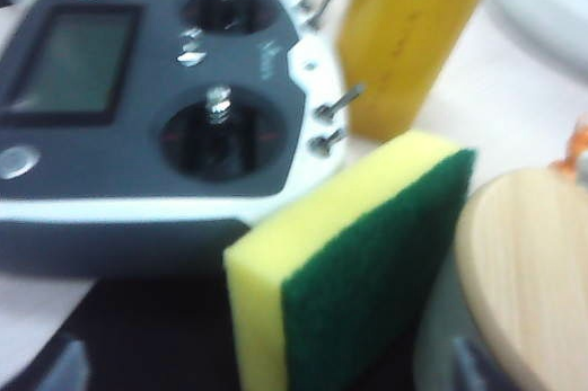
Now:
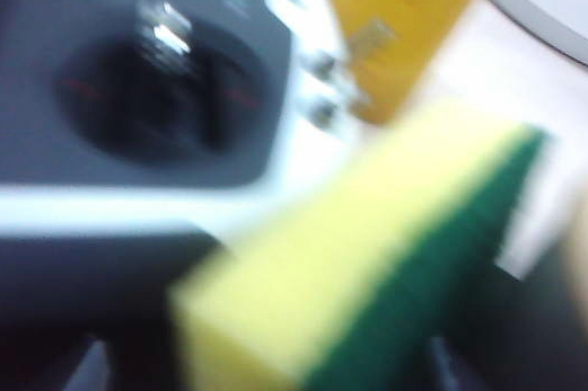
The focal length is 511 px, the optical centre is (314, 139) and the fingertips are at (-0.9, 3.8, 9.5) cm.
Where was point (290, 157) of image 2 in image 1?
[297, 174]
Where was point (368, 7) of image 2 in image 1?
[369, 62]
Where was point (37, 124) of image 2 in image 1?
[144, 160]
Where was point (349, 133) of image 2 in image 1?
[339, 156]
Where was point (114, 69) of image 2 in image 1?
[189, 121]
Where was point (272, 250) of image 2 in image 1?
[272, 226]
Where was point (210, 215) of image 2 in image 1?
[246, 211]
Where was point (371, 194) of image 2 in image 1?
[336, 194]
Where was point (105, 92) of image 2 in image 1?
[184, 137]
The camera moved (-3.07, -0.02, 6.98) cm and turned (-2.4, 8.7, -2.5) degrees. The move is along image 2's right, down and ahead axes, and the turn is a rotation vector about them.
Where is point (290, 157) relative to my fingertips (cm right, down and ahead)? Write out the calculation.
Match in image 1: (297, 174)
Lens distortion: small
Corrected for the turn = (297, 174) rotated by (2.4, -8.7, 2.5) degrees = (217, 150)
Disparity in x = 217 - 290 = -73 px
Pixels from centre = 217 - 314 = -97 px
Depth = (focal length * move right - pixels from centre * move ahead) / disparity = (511 * (-3.07) - (-97) * 6.98) / (-73) = (-1568.77 - (-677.06)) / (-73) = -891.71 / (-73) = 12.2 cm
Right of the camera = (x - centre x) * depth / focal length = (290 - 314) * 12.2 / 511 = -0.6 cm
Down from the camera = (y - centre y) * depth / focal length = (157 - 139) * 12.2 / 511 = 0.4 cm
Offset = (right, down, depth) - fingertips = (-0.6, 0.4, 12.2) - (-0.9, 3.8, 9.5) = (0.3, -3.4, 2.7) cm
Between the fingers? no
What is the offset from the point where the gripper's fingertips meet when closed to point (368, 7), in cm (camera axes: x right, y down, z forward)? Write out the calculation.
Match in image 1: (369, 62)
Lens distortion: small
Corrected for the turn = (369, 62) rotated by (2.4, -8.7, 2.5) degrees = (295, 41)
Disparity in x = 295 - 368 = -73 px
Pixels from centre = 295 - 314 = -19 px
Depth = (focal length * move right - pixels from centre * move ahead) / disparity = (511 * (-3.07) - (-19) * 6.98) / (-73) = (-1568.77 - (-132.62)) / (-73) = -1436.15 / (-73) = 19.7 cm
Right of the camera = (x - centre x) * depth / focal length = (368 - 314) * 19.7 / 511 = 2.1 cm
Down from the camera = (y - centre y) * depth / focal length = (7 - 139) * 19.7 / 511 = -5.1 cm
Offset = (right, down, depth) - fingertips = (2.1, -5.1, 19.7) - (-0.9, 3.8, 9.5) = (3.0, -8.9, 10.2) cm
Between the fingers? no
